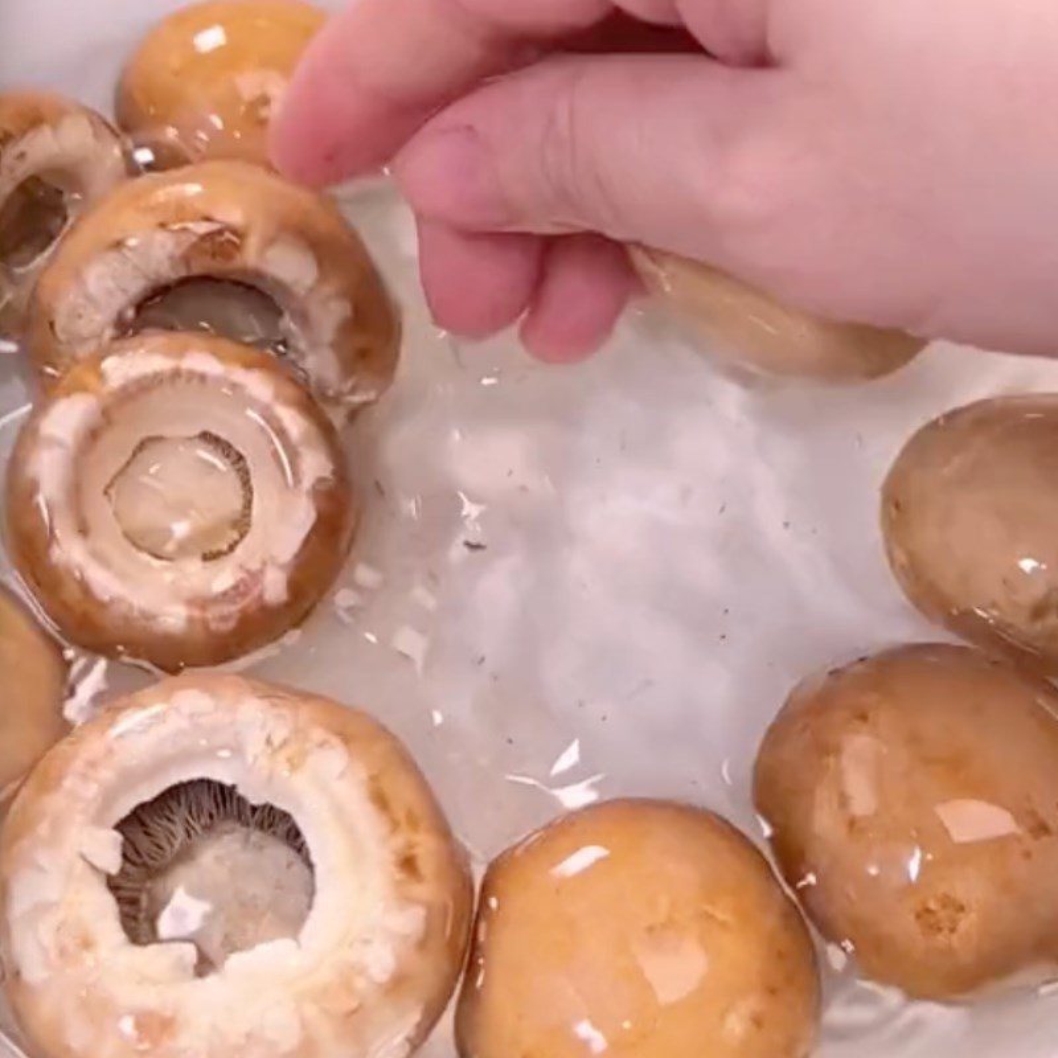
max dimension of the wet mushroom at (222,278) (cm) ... 4.3
